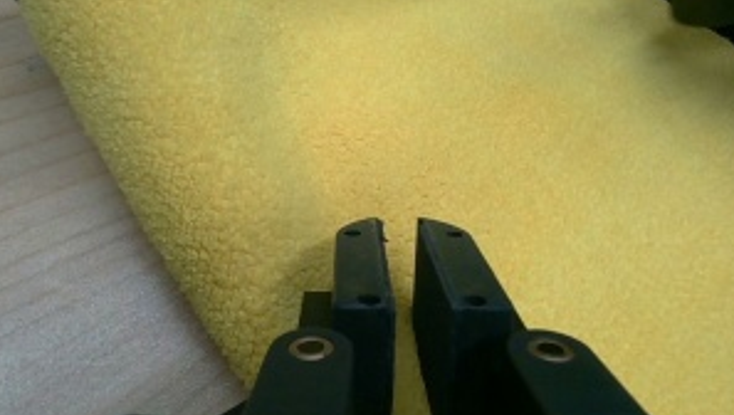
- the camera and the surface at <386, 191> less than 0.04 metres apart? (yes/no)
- no
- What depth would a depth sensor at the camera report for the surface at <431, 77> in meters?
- about 0.139 metres
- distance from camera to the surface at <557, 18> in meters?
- about 0.174 metres
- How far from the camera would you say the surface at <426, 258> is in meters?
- about 0.086 metres
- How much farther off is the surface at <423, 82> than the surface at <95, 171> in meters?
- about 0.020 metres
